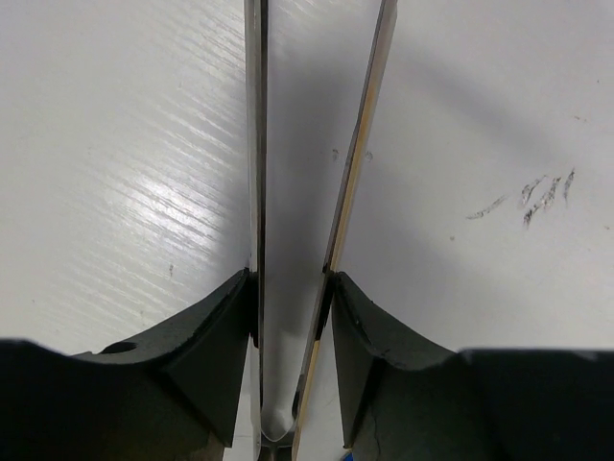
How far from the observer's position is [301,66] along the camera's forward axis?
12.5 cm

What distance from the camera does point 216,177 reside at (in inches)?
5.39

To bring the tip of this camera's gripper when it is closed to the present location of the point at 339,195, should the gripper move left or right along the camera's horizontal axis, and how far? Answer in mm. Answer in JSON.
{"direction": "right", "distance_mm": 18}

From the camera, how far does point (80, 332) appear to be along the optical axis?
15.7 cm

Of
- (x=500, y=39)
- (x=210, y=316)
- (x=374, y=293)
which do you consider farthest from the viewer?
(x=374, y=293)

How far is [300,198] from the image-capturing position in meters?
0.14

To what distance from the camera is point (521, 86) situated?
13.0cm

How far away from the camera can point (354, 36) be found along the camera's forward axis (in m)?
0.12

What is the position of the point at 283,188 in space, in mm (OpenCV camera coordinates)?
(-8, -16, 139)

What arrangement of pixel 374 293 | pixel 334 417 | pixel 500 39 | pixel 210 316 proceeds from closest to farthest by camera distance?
pixel 210 316 → pixel 500 39 → pixel 374 293 → pixel 334 417

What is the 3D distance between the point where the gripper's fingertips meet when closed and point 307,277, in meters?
0.007

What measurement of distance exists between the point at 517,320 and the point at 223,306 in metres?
0.13

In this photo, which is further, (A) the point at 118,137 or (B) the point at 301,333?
(B) the point at 301,333

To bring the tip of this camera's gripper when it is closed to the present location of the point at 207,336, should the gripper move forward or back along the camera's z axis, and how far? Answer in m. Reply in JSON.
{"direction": "back", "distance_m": 0.066}

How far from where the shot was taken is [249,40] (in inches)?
4.82

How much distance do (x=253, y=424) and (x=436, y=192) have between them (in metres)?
0.13

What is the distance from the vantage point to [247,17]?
0.395 ft

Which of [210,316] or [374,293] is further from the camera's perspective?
[374,293]

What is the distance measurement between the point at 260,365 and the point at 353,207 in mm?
81

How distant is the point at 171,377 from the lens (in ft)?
0.20

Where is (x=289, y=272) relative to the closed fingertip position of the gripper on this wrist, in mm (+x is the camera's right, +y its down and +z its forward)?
(-1, -2, 1)

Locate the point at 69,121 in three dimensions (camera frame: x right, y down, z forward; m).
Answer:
(-0.082, -0.039, 0.129)

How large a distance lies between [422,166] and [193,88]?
0.09 metres

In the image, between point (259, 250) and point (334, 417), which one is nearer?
point (259, 250)

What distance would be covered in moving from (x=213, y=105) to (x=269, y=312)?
84 mm

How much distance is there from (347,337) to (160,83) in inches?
4.01

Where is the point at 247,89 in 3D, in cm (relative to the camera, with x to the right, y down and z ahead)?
(-2.0, -4.9, 12.7)
